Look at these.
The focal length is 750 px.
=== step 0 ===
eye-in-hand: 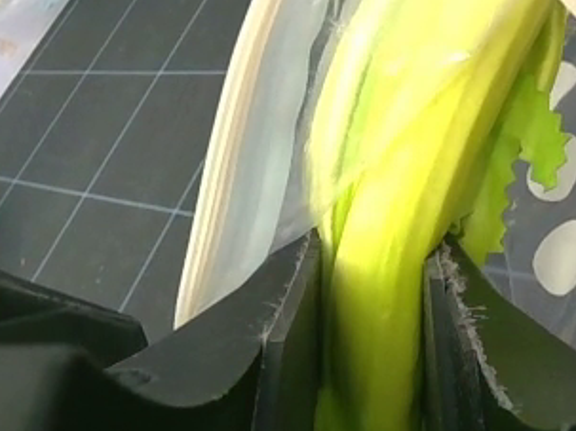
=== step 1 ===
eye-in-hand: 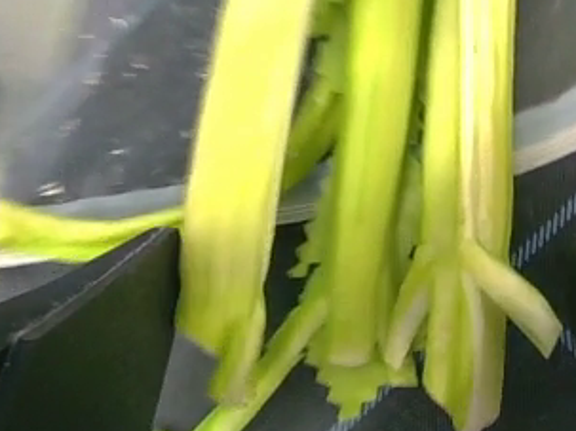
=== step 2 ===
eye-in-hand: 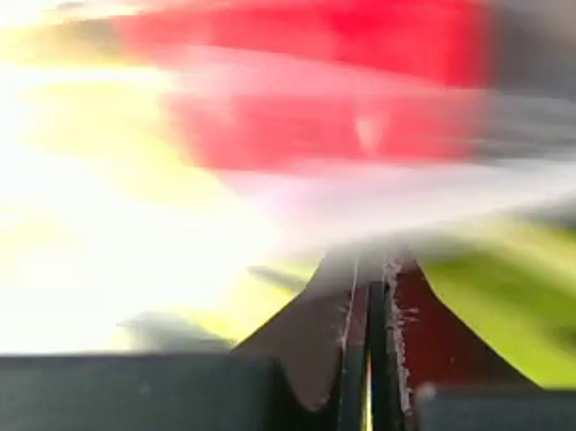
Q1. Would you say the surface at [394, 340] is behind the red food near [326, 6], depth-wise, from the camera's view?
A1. no

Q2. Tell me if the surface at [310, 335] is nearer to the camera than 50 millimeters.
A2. no

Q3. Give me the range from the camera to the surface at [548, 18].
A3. approximately 160 millimeters

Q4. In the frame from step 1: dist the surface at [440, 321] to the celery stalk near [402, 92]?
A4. approximately 45 millimeters

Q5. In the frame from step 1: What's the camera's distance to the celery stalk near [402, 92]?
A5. approximately 143 millimeters

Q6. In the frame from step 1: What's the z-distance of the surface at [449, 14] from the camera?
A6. approximately 140 millimeters

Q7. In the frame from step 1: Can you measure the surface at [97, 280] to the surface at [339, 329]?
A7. approximately 50 millimeters

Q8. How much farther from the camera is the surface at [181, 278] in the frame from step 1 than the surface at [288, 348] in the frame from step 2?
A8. 58 millimeters

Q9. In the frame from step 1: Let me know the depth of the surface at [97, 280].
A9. approximately 119 millimeters

